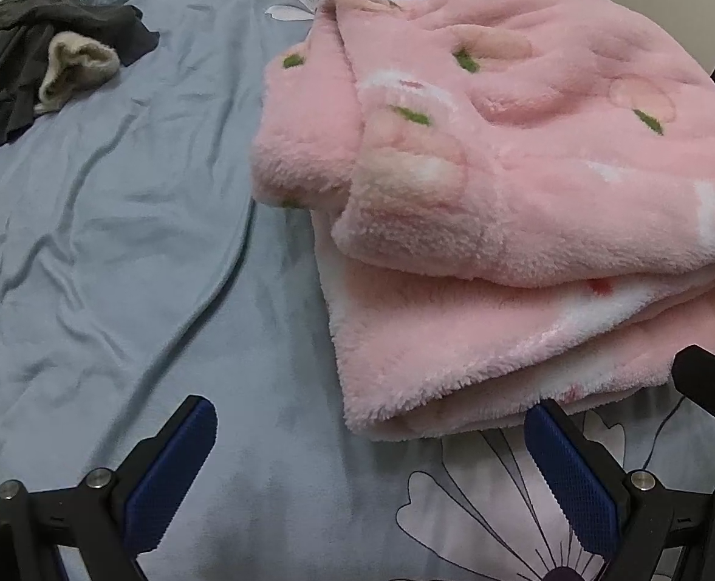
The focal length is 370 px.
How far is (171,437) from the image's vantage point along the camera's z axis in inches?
3.20

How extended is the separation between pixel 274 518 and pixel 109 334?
0.125 metres

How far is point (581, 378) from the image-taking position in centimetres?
10.3

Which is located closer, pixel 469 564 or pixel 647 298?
pixel 647 298

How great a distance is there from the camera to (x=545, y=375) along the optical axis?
0.344 feet

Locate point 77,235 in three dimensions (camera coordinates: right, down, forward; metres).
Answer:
(-0.180, -0.034, 0.189)

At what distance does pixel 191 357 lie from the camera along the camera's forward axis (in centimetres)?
16.6

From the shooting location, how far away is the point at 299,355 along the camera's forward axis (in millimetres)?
169

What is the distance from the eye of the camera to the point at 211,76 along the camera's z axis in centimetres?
25.7

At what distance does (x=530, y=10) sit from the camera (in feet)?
0.424

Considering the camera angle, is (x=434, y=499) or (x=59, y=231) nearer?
(x=434, y=499)

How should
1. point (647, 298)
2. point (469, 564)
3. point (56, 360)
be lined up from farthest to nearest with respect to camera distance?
1. point (56, 360)
2. point (469, 564)
3. point (647, 298)

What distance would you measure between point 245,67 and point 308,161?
24.9cm

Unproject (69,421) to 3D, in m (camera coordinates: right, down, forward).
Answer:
(-0.146, 0.067, 0.140)

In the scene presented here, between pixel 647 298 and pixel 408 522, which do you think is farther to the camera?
pixel 408 522

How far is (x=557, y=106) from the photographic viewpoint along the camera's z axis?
10.9cm

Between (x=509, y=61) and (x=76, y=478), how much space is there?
0.887 ft

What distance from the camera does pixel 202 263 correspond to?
0.634 feet

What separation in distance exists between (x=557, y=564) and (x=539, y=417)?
3.63 inches

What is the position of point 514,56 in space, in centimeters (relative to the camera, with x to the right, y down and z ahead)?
(6.3, -9.4, 11.9)

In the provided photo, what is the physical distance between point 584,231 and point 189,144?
9.53 inches

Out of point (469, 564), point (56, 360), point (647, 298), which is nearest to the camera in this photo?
point (647, 298)

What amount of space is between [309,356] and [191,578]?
0.122 meters
